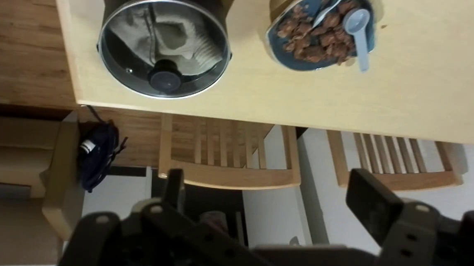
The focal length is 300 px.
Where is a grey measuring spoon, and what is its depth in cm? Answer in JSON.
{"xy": [358, 15], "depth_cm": 51.5}
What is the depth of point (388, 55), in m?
0.638
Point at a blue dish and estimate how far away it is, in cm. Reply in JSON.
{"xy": [296, 64], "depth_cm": 61.1}
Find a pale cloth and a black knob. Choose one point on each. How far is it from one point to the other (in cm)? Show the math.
Pale cloth: pixel (168, 37), depth ≈ 48.4 cm
Black knob: pixel (165, 75), depth ≈ 45.7 cm
Offset in the image plane ≈ 6.8 cm
Depth offset = 48.4 − 45.7 = 2.7 cm
Straight-line distance = √(offset in the image plane² + depth offset²) = √(6.8² + 2.7²) = 7.3 cm
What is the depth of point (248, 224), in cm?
290.1
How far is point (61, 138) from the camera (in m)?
1.892
